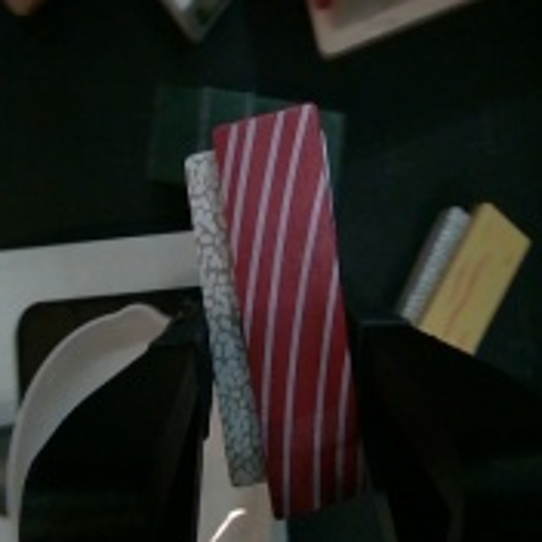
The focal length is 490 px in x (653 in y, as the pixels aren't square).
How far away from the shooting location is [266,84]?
0.240 metres

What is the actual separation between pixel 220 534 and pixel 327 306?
0.138 meters

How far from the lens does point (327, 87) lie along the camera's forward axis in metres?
0.241

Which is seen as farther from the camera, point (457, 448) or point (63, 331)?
point (63, 331)

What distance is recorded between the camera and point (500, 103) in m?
0.243

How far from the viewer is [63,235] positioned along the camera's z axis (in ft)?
0.783

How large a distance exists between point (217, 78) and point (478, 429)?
0.196 metres

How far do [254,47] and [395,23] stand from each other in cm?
6.9

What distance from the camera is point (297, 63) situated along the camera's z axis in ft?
0.791

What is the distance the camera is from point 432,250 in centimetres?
23.0

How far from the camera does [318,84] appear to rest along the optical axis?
241mm

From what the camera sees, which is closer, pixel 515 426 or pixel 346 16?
pixel 515 426

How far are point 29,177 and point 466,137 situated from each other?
22.0cm

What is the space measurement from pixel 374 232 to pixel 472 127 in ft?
0.207

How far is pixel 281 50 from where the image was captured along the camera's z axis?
0.241 m

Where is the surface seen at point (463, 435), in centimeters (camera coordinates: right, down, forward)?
(3.0, 1.9, 7.7)

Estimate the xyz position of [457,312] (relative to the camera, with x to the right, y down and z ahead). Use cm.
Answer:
(8.5, 1.4, 22.3)

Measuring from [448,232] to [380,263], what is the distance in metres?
0.033

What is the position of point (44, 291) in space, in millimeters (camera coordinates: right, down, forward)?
(-107, 7, 224)

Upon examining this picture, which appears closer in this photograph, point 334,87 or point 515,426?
point 515,426

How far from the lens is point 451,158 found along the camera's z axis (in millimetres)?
242
